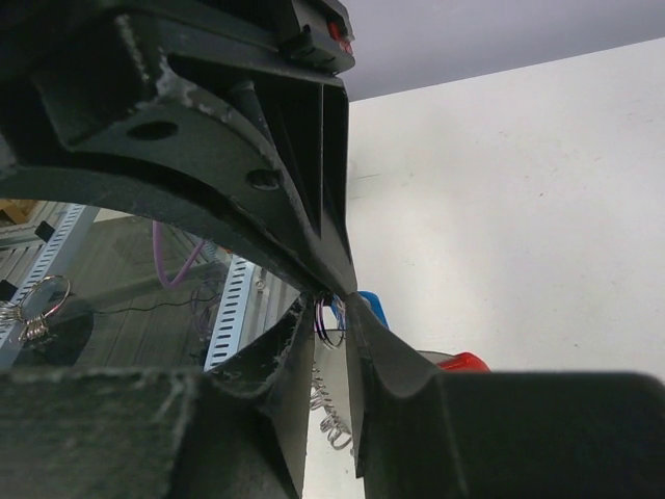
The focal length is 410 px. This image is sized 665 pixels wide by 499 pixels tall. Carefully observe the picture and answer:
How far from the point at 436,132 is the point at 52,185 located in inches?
23.28

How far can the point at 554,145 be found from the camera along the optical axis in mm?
527

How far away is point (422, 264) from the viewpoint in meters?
0.46

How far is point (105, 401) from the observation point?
32mm

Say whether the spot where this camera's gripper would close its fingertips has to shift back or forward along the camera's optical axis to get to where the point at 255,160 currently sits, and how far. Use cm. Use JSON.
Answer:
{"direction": "back", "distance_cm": 6.5}

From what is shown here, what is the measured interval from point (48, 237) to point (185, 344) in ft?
1.27

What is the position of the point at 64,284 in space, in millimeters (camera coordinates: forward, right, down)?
(629, -423, 50)

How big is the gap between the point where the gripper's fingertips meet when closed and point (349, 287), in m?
0.009

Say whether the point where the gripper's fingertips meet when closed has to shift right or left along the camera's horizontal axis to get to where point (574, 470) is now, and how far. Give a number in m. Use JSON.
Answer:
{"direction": "right", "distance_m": 0.019}

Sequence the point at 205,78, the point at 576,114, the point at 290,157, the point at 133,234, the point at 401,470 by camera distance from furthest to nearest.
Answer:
the point at 133,234
the point at 576,114
the point at 290,157
the point at 205,78
the point at 401,470

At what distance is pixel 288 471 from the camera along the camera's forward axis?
69mm

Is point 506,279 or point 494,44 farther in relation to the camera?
point 494,44

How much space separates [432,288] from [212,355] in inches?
10.25

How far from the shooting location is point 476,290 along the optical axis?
1.396ft

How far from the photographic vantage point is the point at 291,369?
8.2cm

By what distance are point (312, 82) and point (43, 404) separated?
0.10 meters

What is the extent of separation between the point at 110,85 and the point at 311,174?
0.249 ft

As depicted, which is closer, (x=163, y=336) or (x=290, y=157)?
(x=290, y=157)

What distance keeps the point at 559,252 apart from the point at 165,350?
470 mm

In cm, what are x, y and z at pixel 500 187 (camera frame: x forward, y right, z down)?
(50.5, 20.8, -8.1)

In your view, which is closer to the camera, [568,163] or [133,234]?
[568,163]

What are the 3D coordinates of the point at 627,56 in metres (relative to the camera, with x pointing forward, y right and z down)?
(0.602, 0.440, -0.294)

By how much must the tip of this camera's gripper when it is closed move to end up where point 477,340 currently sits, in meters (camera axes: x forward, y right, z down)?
(0.242, 0.141, 0.068)

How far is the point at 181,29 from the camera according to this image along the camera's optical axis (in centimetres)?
6.2

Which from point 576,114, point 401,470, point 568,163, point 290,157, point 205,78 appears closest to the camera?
point 401,470

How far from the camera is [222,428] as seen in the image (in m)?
0.04

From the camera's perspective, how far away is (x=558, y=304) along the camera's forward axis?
0.39 m
